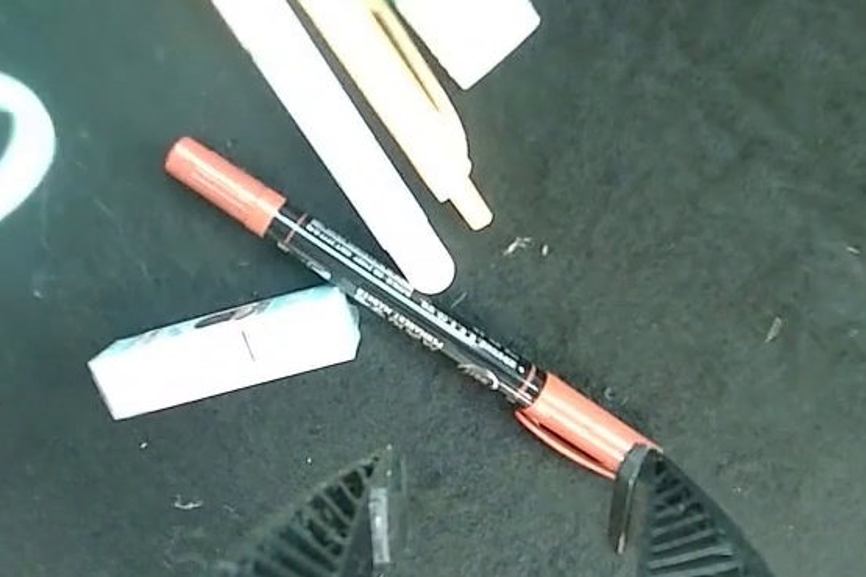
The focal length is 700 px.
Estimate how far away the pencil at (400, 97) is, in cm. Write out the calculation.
Physical size: about 1.6 cm
Endpoints: (377, 114), (433, 74)
Size in pixels = sqrt((433 - 377)^2 + (114 - 74)^2) = 69 px
Distance from the camera = focal length * physical size / size in pixels = 700 * 1.6 / 69 = 16.2 cm
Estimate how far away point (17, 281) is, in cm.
18.2
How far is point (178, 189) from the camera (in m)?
0.176
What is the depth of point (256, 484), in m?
0.203
